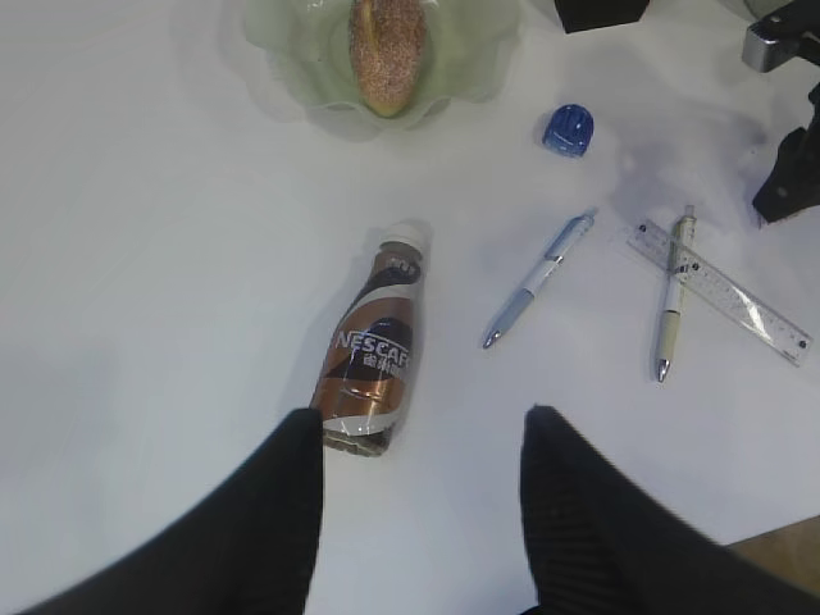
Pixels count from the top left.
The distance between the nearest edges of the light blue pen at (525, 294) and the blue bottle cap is 5.2 centimetres.
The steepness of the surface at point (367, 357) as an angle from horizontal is 4°.
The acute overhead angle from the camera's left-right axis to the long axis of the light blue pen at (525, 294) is 51°.
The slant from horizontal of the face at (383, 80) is 43°.
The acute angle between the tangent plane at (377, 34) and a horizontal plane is 21°.
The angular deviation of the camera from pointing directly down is 17°.
